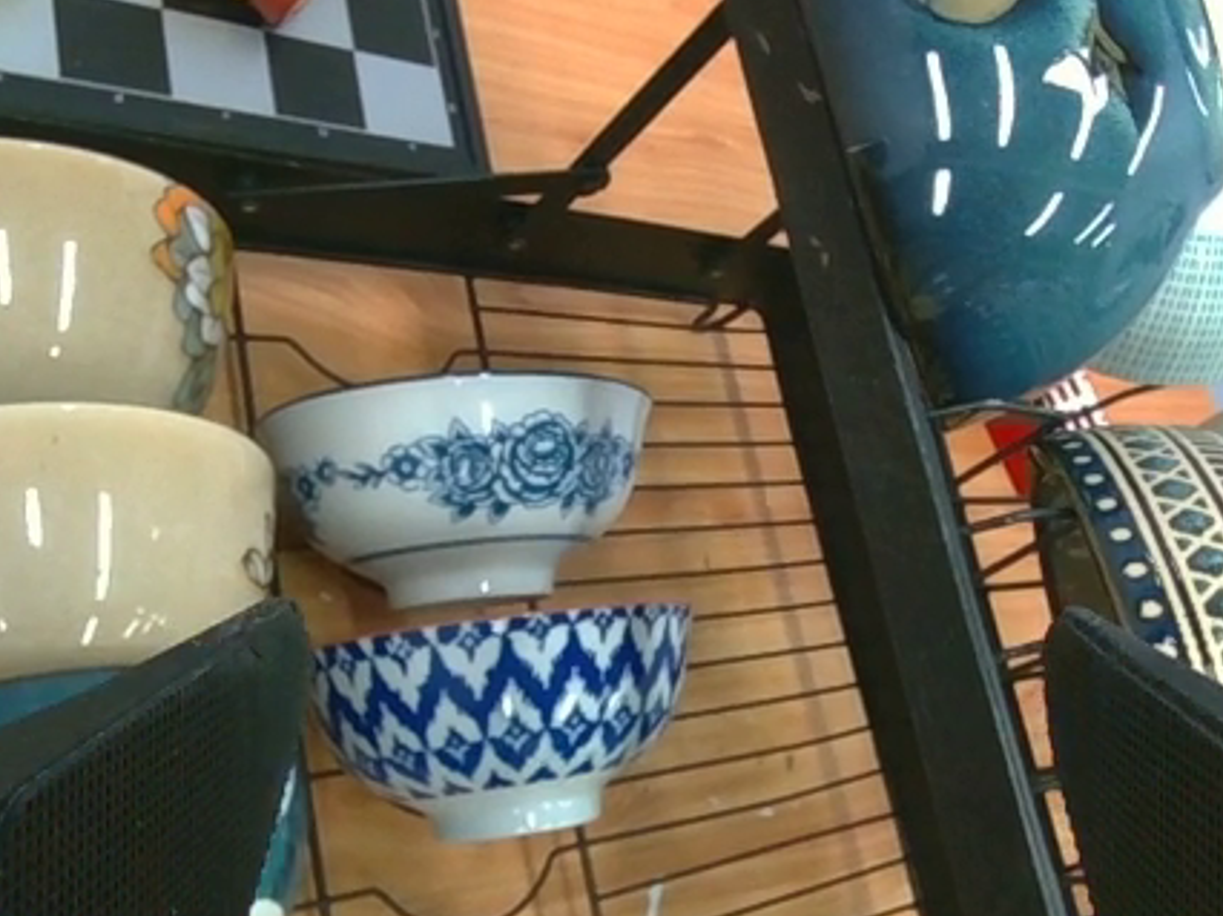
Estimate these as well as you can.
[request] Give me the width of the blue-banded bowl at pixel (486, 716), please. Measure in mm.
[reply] 92 millimetres.
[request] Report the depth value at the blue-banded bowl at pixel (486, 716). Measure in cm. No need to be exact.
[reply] 31 centimetres.
